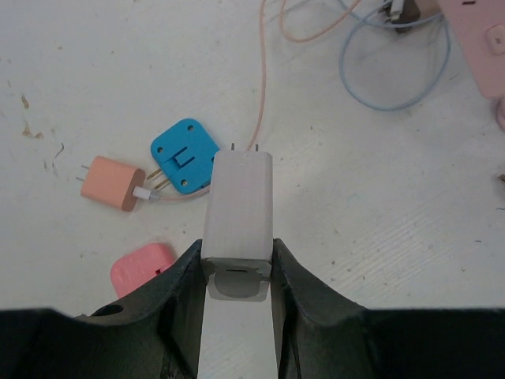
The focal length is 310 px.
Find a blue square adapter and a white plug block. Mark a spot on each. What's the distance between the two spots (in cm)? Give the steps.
Blue square adapter: at (185, 150), depth ≈ 29.2 cm
White plug block: at (237, 246), depth ≈ 11.5 cm
Difference in the image plane ≈ 8.6 cm
Depth difference = 29.2 − 11.5 = 17.7 cm
Distance = √(difference in the image plane² + depth difference²) = √(8.6² + 17.7²) = 19.7 cm
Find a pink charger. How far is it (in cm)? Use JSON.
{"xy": [137, 268], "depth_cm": 27.1}
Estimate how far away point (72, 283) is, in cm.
28.9
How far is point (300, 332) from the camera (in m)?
0.060
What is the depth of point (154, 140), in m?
0.295
